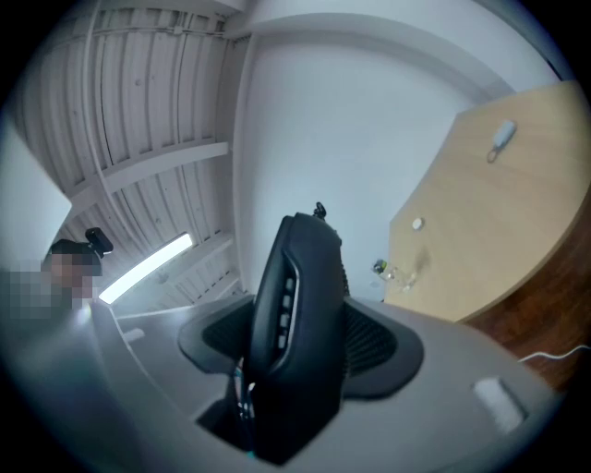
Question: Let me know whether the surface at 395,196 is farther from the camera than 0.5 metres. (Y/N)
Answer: Y

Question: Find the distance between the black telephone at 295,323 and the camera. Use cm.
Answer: About 6.4 centimetres

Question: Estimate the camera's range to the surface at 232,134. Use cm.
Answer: About 121.0 centimetres

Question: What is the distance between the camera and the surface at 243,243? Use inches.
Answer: About 97.2 inches

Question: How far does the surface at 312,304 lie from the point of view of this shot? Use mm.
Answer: About 70 millimetres

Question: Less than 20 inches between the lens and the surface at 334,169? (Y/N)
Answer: N

